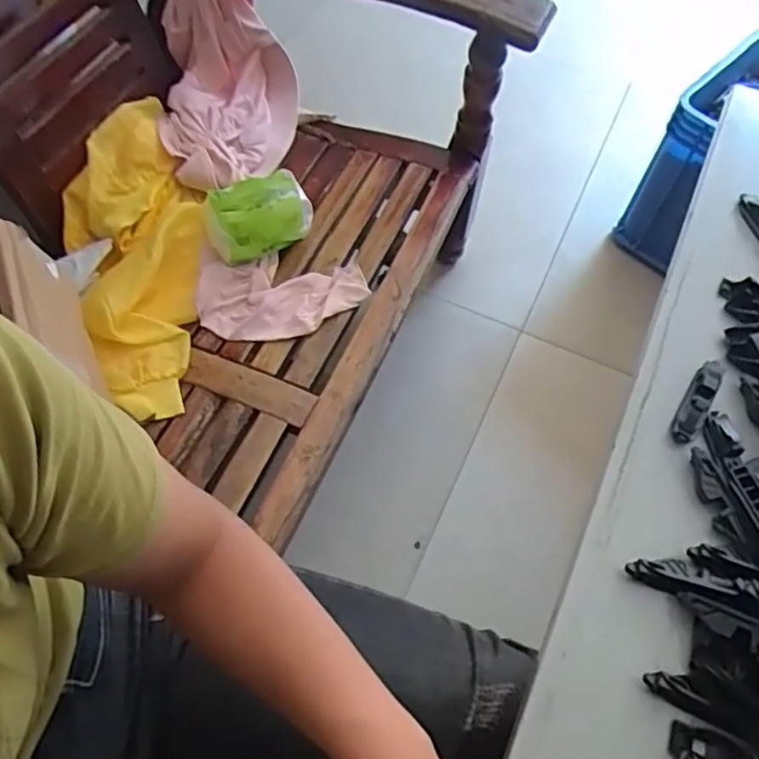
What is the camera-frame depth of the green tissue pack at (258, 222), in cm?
86.5
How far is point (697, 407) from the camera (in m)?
0.484
